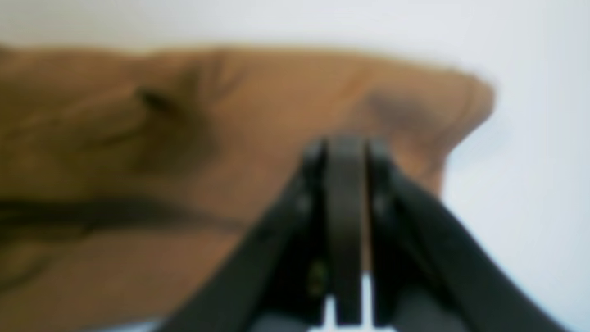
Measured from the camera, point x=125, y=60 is 21.7 centimetres away.
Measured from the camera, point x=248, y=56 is 23.2 centimetres away.
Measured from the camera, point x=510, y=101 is 27.1 centimetres away.
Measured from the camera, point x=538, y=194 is 28.3 centimetres away.
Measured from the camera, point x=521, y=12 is 26.9 centimetres away.
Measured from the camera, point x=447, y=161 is 26.2 centimetres away.
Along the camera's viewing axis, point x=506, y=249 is 28.0 centimetres out.
